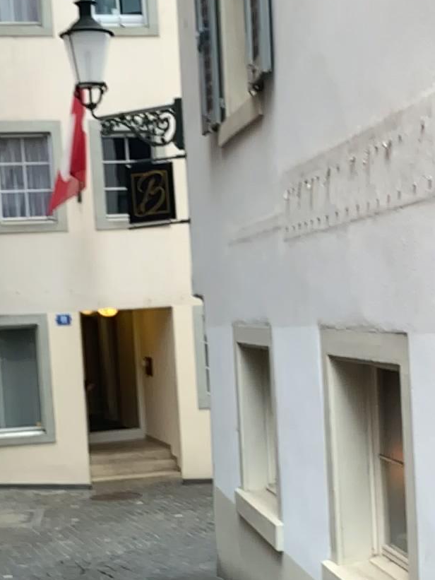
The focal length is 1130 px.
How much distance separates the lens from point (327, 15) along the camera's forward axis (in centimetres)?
478

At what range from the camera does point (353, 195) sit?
4704mm

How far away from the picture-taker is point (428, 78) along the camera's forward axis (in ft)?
12.7

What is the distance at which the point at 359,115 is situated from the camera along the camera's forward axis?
4513mm
